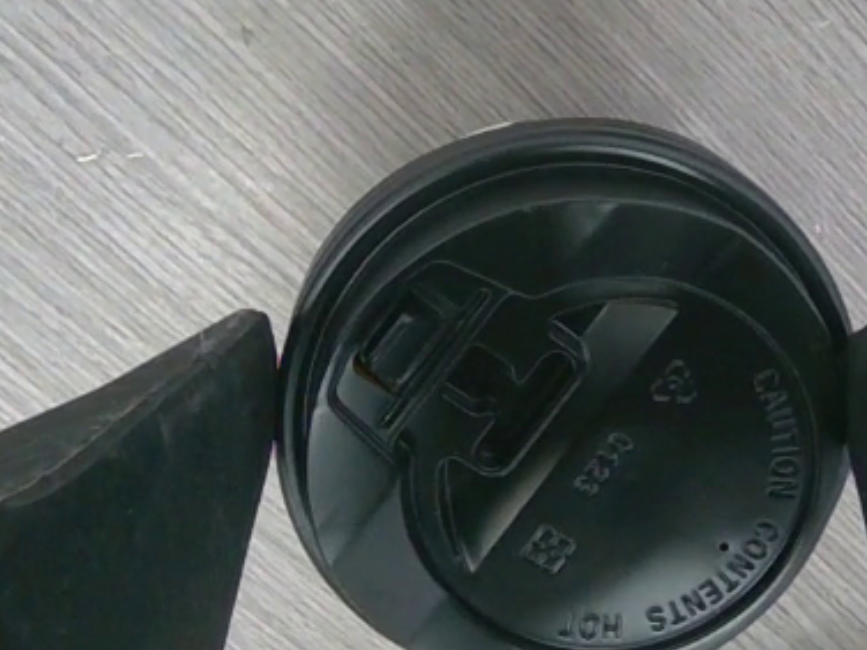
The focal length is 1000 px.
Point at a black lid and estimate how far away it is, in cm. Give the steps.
Location: (566, 464)
Edge pixels: (284, 406), (838, 406)
Span in pixels = 838 − 284 = 554 px
Real span ≈ 7.7 cm
Depth = focal length × real span / span in pixels = 1000 × 7.7 / 554 = 13.9 cm
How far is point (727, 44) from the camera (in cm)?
25.0
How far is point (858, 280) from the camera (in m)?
0.27
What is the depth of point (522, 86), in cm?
24.6
